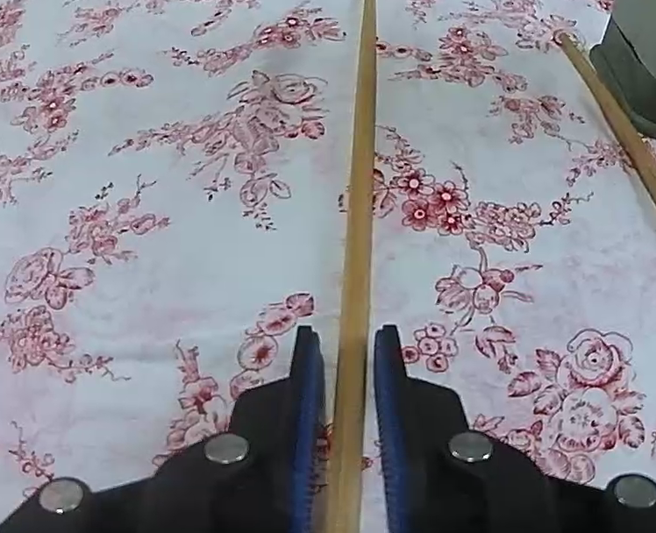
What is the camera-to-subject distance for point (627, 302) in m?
0.139

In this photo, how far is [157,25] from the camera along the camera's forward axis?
0.221 m

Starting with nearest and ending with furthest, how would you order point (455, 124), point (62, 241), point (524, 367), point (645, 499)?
point (645, 499) → point (524, 367) → point (62, 241) → point (455, 124)

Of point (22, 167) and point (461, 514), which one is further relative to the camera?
point (22, 167)

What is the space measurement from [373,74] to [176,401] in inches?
5.43

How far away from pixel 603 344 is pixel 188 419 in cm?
10.9

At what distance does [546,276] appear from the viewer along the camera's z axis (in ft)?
0.474

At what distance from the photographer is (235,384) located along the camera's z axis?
0.129 metres

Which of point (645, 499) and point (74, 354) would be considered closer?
point (645, 499)

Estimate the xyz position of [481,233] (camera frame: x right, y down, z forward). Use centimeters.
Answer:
(4.5, -0.9, 15.3)

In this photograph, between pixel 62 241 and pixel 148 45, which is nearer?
pixel 62 241

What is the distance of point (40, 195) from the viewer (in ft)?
0.540

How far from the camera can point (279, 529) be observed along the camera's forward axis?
70 mm

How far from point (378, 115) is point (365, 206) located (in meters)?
0.042

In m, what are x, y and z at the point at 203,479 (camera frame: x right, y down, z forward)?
(-0.018, 0.032, 0.075)

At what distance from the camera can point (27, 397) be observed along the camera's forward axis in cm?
12.5

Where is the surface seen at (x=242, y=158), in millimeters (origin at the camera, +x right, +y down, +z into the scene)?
(-28, -35, 171)

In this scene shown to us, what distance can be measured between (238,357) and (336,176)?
0.066m

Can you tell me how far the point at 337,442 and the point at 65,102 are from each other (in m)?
0.168

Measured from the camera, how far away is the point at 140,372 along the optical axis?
13.1 centimetres

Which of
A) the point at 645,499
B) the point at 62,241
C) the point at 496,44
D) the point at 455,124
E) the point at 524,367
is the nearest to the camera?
the point at 645,499

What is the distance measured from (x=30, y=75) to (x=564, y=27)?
0.248 metres

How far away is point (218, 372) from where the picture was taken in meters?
0.131
